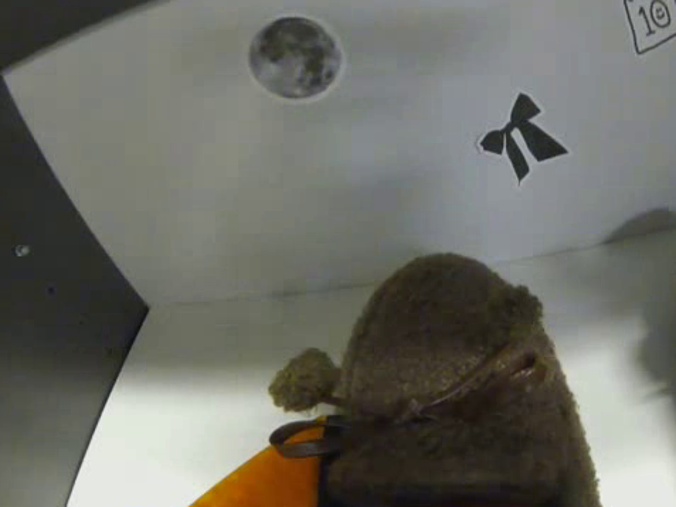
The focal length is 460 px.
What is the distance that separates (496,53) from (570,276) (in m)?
0.156

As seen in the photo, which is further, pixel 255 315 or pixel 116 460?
pixel 255 315

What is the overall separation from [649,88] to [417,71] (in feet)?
0.411

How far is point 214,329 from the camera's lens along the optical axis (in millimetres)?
289

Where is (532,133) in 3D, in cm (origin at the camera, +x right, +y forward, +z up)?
(9.7, 20.4, 6.6)

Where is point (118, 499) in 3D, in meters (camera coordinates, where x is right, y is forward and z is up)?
(-0.118, 0.191, -0.155)

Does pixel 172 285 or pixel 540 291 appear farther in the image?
pixel 172 285

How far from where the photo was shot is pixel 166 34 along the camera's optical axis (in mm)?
174

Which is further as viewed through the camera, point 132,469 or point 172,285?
point 172,285

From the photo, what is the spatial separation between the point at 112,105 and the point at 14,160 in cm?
7.2

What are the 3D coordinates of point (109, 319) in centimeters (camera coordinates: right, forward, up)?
(-15.1, 27.3, -5.3)

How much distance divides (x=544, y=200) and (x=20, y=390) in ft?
1.014

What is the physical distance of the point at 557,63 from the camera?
17.5 centimetres

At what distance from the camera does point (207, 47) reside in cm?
17.9

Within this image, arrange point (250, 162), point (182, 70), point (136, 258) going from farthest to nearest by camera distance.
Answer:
1. point (136, 258)
2. point (250, 162)
3. point (182, 70)

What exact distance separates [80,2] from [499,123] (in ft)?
0.715

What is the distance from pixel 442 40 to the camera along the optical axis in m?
0.173

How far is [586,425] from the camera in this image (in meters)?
0.173

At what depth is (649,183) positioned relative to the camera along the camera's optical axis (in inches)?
8.63

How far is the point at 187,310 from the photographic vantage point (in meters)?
0.307

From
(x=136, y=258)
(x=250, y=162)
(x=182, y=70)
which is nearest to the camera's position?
(x=182, y=70)

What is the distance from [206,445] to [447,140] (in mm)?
220

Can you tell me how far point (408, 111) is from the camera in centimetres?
20.0
